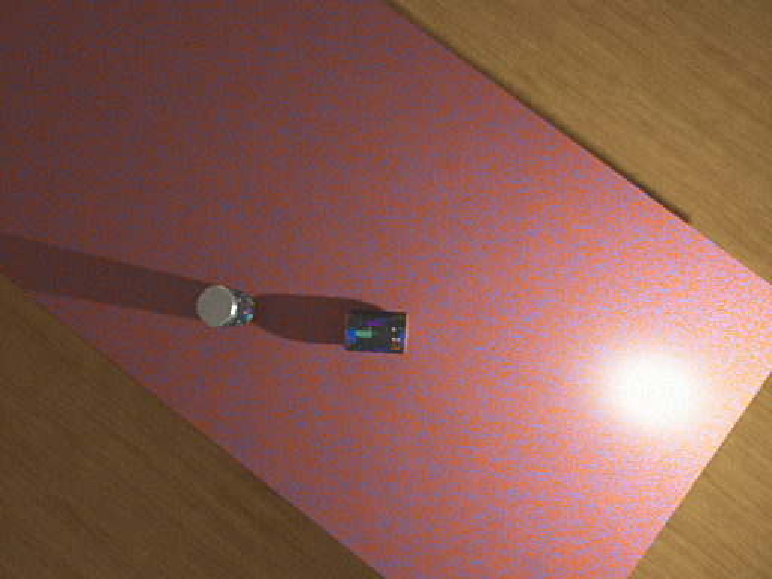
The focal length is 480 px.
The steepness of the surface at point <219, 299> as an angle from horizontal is 1°.
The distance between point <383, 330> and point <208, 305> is 28.7 cm.
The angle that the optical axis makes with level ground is 86°.
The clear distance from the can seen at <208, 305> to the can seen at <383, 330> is 17.1 cm.
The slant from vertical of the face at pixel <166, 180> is 90°.
